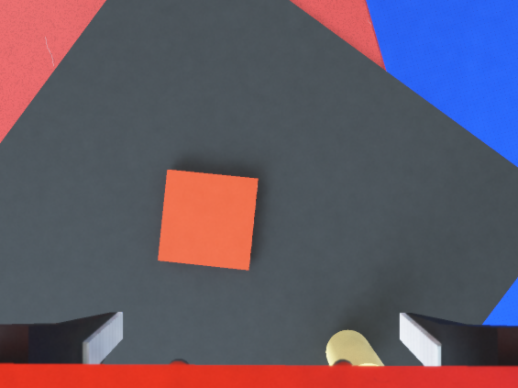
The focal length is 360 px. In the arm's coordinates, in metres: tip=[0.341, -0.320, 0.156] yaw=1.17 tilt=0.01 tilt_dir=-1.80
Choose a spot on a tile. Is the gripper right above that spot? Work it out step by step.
Tile: at (208, 219)
Going straight down, the gripper lands at: (261, 254)
Gap right in the image ≈ -0.039 m
Gap up in the image ≈ 0.027 m
Image right, in the arm's axes = (cos(yaw), sin(yaw)) = (cos(1.17), sin(1.17)) = (0.390, 0.921)
Image up, in the arm's axes = (-sin(yaw), cos(yaw)) = (-0.921, 0.390)
Move = gap right · image right + gap up · image up = -0.039 · (0.390, 0.921) + 0.027 · (-0.921, 0.390) = (-0.040, -0.025) m
Target = tip + move = (0.341, -0.320) + (-0.040, -0.025) = (0.301, -0.345) m
Length of the move = √((-0.040)² + (-0.025)²) = 0.047 m
Lined up (within 0.02 m)? 0.047 ≥ 0.02, so no
